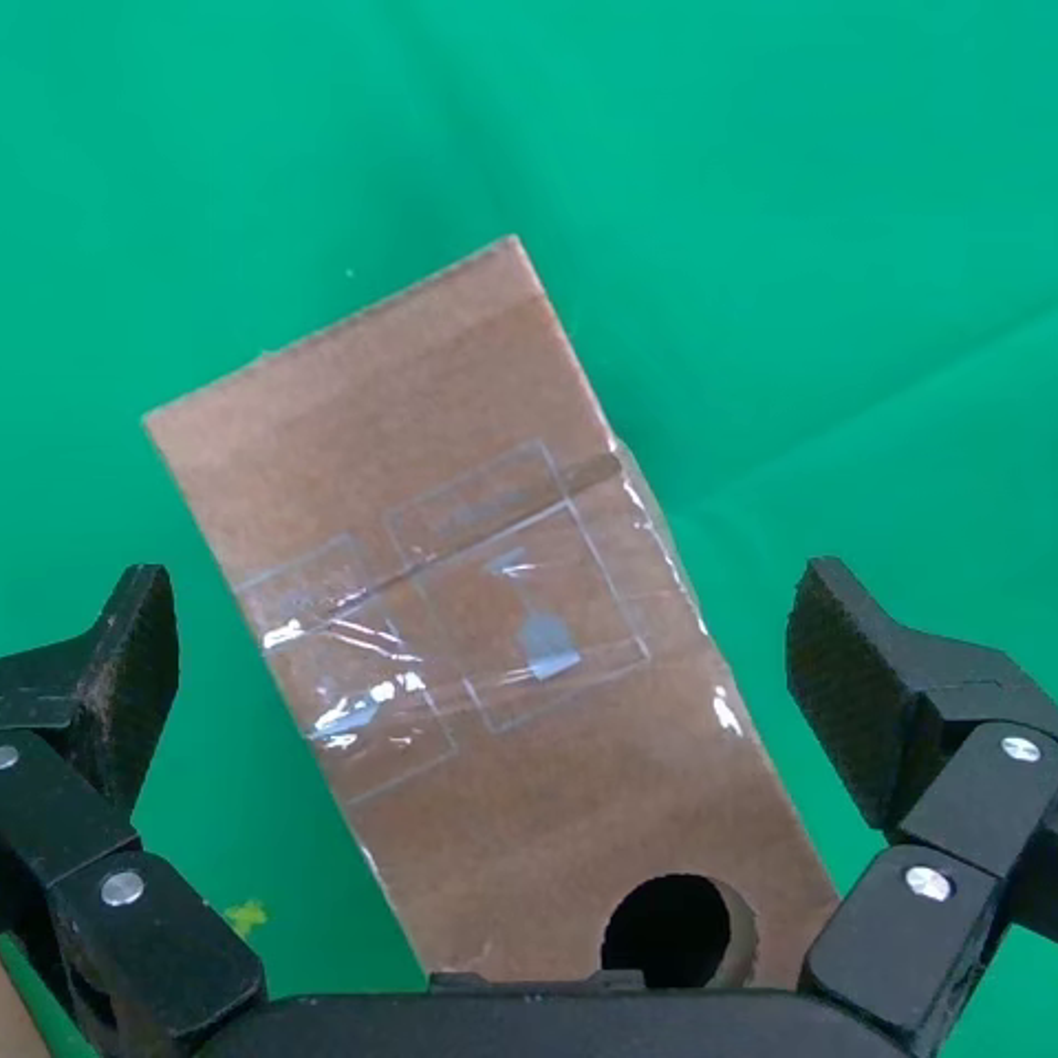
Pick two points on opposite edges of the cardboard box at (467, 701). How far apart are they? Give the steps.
Physical span ~ 5.1 cm
Edges: (327, 772), (687, 591)
Span in pixels = sqrt((687 - 327)**2 + (772 - 591)**2) = 403 px
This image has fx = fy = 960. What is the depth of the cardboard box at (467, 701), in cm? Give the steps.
Distance = focal length * physical span / span in pixels = 960 * 5.1 / 403 = 12.1 cm
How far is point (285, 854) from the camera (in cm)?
37.4
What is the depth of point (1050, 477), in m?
0.37
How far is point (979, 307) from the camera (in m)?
0.36
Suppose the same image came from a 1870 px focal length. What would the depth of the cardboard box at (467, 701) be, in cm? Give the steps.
Distance = focal length * physical span / span in pixels = 1870 * 5.1 / 403 = 23.7 cm
